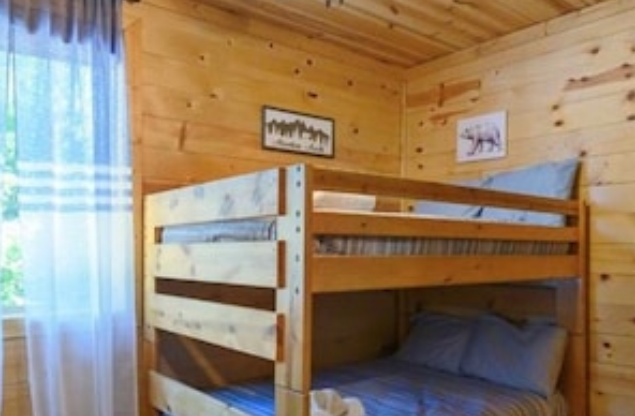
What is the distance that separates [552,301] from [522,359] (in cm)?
38

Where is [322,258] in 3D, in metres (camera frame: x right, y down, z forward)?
(0.03, 0.15, 1.66)

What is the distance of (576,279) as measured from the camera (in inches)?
103

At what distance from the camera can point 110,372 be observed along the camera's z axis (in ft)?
7.91

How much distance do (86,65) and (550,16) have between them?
2.20 metres

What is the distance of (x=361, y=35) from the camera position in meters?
3.22

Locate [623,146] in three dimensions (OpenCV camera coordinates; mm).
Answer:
(1437, -282, 2517)

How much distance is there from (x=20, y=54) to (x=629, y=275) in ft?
8.97

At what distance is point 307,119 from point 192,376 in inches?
59.8

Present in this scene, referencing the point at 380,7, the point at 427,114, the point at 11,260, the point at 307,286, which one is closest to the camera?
the point at 307,286

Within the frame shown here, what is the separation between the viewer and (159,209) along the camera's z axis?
2.49 m

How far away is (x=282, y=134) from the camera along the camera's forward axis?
315 cm

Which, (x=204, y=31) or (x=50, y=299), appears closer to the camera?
(x=50, y=299)

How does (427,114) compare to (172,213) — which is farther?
(427,114)

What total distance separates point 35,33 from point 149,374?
4.78 feet

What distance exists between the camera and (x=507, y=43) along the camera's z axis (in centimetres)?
310

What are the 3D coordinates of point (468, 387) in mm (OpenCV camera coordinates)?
(716, 841, 2521)

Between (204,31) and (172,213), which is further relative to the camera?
(204,31)

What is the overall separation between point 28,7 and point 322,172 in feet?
4.88

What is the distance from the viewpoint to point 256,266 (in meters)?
1.79

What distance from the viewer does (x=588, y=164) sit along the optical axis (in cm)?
266

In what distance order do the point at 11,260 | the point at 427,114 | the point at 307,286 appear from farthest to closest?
the point at 427,114 > the point at 11,260 > the point at 307,286

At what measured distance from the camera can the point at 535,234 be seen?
7.78ft
